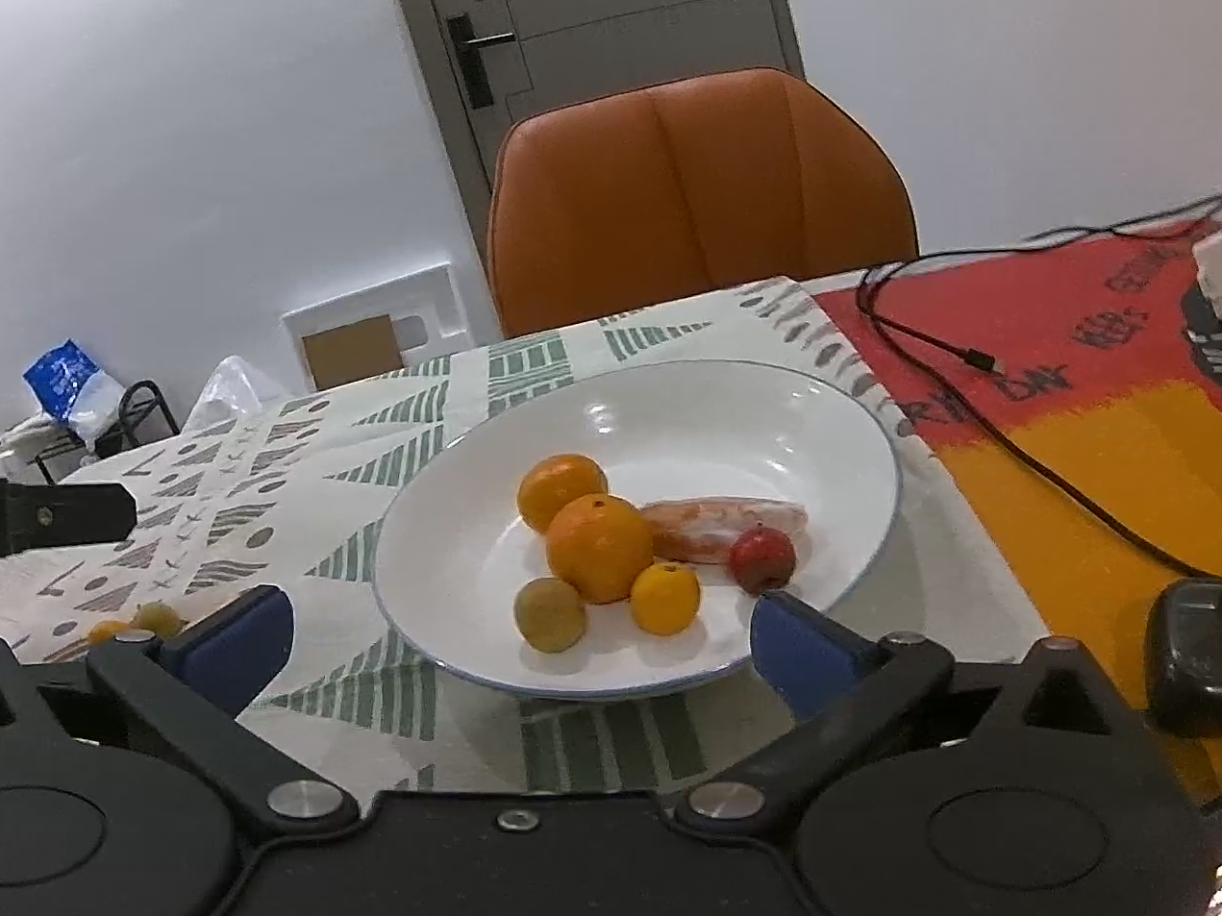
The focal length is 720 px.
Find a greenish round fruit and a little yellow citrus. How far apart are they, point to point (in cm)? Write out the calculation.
Greenish round fruit: at (548, 614), depth ~ 24.2 cm
Little yellow citrus: at (663, 597), depth ~ 23.4 cm
Gap across the image ~ 3.9 cm
Depth gap = 24.2 - 23.4 = 0.8 cm
Total distance = sqrt(gap across the image**2 + depth gap**2) = sqrt(3.9**2 + 0.8**2) = 4.0 cm
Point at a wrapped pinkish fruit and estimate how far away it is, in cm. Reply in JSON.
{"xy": [719, 528], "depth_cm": 25.7}
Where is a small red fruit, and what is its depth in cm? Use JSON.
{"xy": [762, 558], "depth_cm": 23.4}
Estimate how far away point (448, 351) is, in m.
1.807
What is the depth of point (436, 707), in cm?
24.4
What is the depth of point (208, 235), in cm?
170.7
